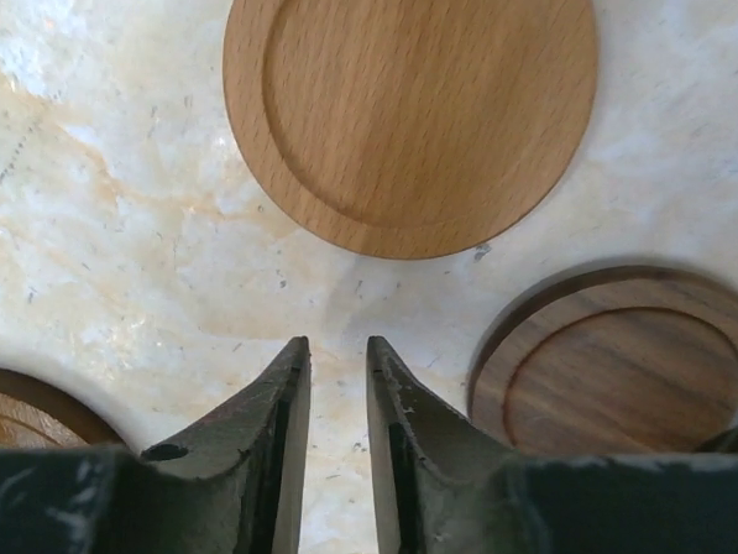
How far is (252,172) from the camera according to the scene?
0.141 m

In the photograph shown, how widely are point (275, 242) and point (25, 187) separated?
77mm

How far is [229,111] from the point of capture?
135mm

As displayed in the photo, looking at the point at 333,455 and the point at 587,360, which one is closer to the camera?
the point at 587,360

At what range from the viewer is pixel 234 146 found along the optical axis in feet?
0.477

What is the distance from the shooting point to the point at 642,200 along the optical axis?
142 millimetres

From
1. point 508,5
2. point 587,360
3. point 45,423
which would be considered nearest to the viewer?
point 508,5

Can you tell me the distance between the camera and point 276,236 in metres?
0.156

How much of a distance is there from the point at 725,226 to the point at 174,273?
15.6 centimetres

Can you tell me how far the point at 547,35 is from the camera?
0.401 feet

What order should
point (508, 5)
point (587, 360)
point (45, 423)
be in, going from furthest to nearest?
point (45, 423) > point (587, 360) > point (508, 5)

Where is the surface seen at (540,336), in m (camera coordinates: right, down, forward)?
(0.049, 0.017, 0.154)

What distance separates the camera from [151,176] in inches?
5.94

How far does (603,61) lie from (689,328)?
0.077 meters

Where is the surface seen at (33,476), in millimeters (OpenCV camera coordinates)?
(-20, 12, 32)

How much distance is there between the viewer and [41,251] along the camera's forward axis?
165 mm

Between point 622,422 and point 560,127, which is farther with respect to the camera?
point 622,422

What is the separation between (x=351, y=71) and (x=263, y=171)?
3.4 cm

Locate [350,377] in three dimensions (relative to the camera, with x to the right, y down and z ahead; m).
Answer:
(-0.006, 0.033, 0.175)

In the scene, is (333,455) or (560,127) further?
(333,455)

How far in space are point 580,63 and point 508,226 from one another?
42mm

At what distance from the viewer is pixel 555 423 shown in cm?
16.9

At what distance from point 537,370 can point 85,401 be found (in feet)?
0.513
